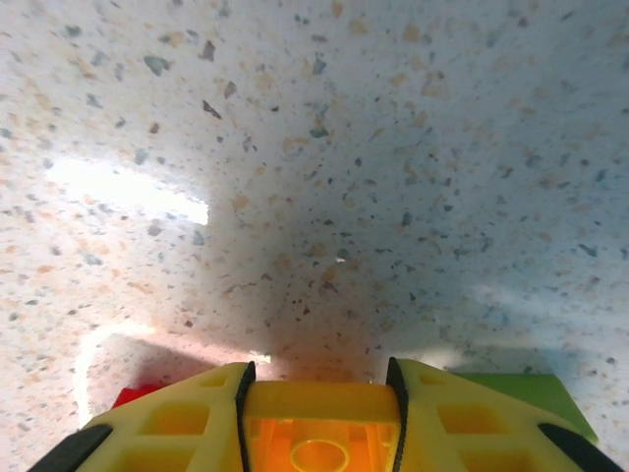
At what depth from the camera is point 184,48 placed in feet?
0.22

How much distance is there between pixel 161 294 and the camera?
0.09m

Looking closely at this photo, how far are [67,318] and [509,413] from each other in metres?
0.10

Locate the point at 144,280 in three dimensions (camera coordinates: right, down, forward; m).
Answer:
(-0.041, 0.010, 0.092)

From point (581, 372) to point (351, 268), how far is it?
0.234 ft

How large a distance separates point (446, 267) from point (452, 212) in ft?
0.05

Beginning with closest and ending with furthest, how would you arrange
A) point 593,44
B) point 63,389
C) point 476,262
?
point 593,44 → point 476,262 → point 63,389

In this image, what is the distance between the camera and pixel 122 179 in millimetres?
80

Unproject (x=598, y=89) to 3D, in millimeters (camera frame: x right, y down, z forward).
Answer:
(51, -27, 69)

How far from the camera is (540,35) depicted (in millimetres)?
65

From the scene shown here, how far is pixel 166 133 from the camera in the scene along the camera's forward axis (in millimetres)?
75

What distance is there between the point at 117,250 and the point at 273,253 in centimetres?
3.6

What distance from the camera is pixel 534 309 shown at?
0.09 m

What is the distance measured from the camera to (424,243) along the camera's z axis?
0.09m

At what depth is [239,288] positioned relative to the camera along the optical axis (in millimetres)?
93

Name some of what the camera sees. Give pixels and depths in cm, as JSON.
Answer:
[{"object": "yellow-orange lego", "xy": [319, 419], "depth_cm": 7.9}]

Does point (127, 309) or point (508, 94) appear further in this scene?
point (127, 309)

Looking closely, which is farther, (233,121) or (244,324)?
(244,324)
